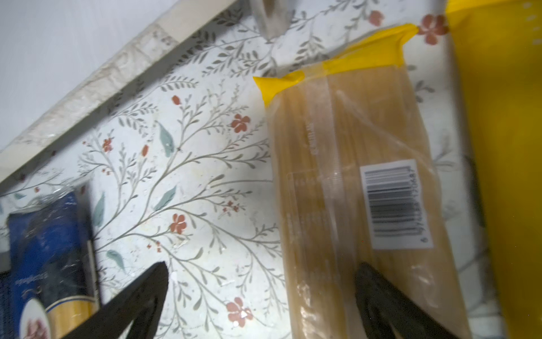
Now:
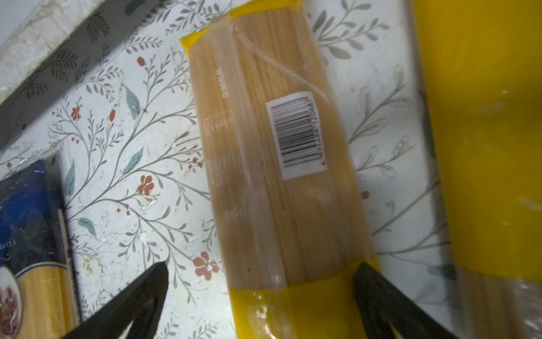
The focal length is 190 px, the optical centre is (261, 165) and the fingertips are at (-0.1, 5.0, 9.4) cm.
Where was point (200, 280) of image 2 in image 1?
[233, 326]
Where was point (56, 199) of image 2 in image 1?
[85, 231]
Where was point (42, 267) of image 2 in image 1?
[71, 301]
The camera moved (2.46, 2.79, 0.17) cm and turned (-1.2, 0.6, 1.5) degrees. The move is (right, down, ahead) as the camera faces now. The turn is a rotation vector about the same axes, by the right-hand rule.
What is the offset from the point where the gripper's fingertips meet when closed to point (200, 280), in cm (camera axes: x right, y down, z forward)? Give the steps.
Same point in image 1: (233, 326)
Lens distortion: small
Corrected for the turn = (233, 326) rotated by (1.2, -0.6, -1.5) degrees = (236, 320)
Disparity in y = 320 - 280 = 40 px
Pixels from centre = 320 - 165 = 155 px
Depth = (focal length · move down - pixels from centre · move ahead) / disparity = (190 · 2.79 - 155 · 0.17) / 40 = (530.1 - 26.35) / 40 = 503.75 / 40 = 12.6 cm
Right of the camera ≈ -4.0 cm
Down from the camera ≈ 7.1 cm
Offset = (right, down, depth) - fingertips = (-4.0, 7.1, 12.6) - (-0.1, 5.0, 9.4) = (-3.9, 2.1, 3.2) cm
Between the fingers? no
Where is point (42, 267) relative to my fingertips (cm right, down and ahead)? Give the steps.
Same point in image 1: (71, 301)
Lens distortion: small
Corrected for the turn = (71, 301) rotated by (1.2, -0.6, -1.5) degrees = (73, 301)
Disparity in y = 301 - 267 = 34 px
Pixels from centre = 301 - 165 = 136 px
Depth = (focal length · move down - pixels from centre · move ahead) / disparity = (190 · 2.79 - 136 · 0.17) / 34 = (530.1 - 23.12) / 34 = 506.98 / 34 = 14.9 cm
Right of the camera ≈ -17.3 cm
Down from the camera ≈ 7.5 cm
Offset = (right, down, depth) - fingertips = (-17.3, 7.5, 14.9) - (-0.1, 5.0, 9.4) = (-17.2, 2.5, 5.5) cm
Between the fingers? no
